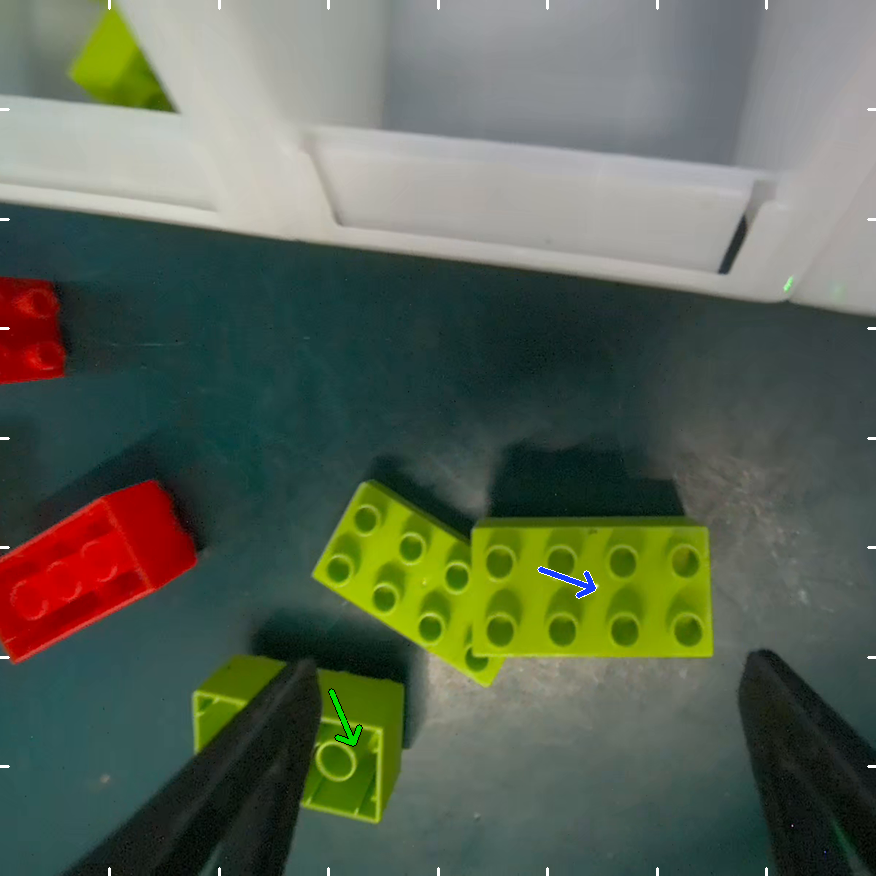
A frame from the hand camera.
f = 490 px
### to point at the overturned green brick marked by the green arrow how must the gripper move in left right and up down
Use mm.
48 millimeters left, 71 millimeters down

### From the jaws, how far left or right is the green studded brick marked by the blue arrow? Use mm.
23 millimeters right

